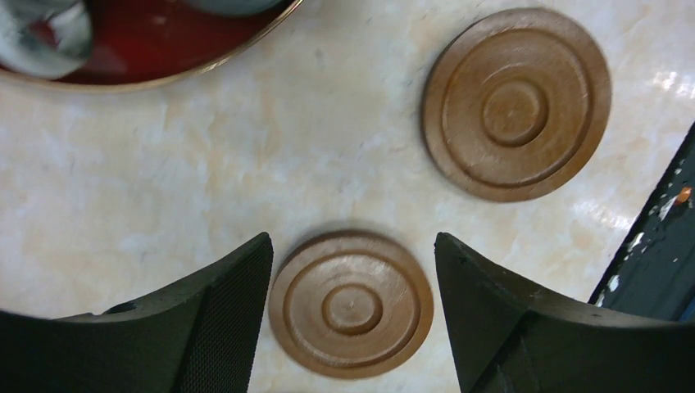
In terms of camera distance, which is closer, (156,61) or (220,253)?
(156,61)

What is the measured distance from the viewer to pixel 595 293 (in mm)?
248

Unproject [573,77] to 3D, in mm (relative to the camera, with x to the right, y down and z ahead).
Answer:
(127, -69, 202)

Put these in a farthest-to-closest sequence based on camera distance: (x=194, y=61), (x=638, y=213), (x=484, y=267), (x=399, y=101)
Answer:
1. (x=638, y=213)
2. (x=399, y=101)
3. (x=194, y=61)
4. (x=484, y=267)

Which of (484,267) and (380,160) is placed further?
(380,160)

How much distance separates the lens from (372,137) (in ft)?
0.71

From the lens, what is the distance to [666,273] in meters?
0.24

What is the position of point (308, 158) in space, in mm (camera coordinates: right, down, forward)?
(-28, -23, 218)

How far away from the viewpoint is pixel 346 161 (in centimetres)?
21.9

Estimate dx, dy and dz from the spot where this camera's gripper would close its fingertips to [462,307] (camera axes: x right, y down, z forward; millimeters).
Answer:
(35, 16, -37)

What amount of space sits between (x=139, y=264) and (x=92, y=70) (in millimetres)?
123

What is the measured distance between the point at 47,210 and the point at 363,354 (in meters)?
0.23

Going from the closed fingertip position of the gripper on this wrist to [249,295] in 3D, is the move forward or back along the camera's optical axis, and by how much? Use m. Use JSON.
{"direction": "back", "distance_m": 0.035}

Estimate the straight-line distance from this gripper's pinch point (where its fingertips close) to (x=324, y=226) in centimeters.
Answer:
8.3

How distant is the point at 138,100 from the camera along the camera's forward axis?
0.21 meters

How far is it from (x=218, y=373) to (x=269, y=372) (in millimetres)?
192

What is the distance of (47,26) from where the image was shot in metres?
0.17

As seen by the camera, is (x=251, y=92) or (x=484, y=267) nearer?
(x=484, y=267)

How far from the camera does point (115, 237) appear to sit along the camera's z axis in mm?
228

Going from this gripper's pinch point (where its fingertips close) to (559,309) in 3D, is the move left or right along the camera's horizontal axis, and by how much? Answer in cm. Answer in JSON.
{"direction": "right", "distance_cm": 4.2}

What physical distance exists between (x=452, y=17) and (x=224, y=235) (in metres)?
0.19

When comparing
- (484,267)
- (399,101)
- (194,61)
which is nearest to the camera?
(484,267)

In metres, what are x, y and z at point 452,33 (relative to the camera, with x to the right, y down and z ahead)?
(0.057, -0.093, 0.201)

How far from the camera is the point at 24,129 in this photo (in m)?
0.21

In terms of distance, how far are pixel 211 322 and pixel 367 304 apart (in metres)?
0.17

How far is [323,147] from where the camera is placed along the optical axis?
21.7 centimetres

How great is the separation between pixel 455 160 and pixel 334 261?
9.8cm
